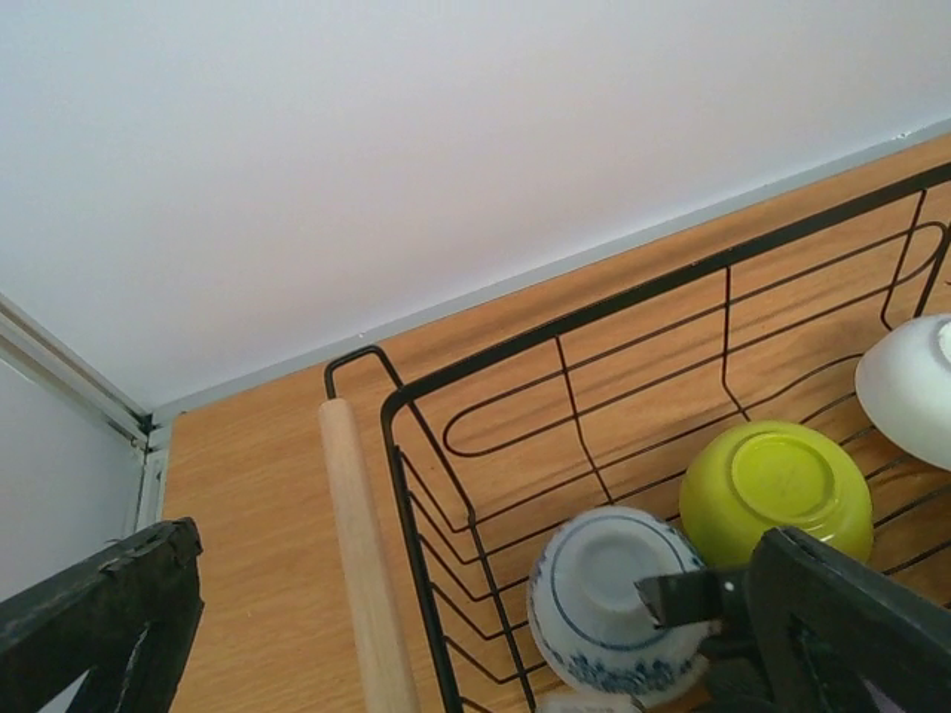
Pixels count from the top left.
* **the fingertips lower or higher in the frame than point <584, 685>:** higher
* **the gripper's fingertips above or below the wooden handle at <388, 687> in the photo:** above
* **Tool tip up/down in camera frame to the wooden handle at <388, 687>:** down
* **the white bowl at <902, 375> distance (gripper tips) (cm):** 38
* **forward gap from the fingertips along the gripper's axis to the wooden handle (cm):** 6
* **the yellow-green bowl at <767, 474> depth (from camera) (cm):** 34
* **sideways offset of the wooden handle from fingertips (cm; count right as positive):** -3
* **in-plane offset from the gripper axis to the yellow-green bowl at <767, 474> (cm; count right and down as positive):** [+17, +14]
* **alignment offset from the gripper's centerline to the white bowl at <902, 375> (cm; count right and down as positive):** [+27, +10]
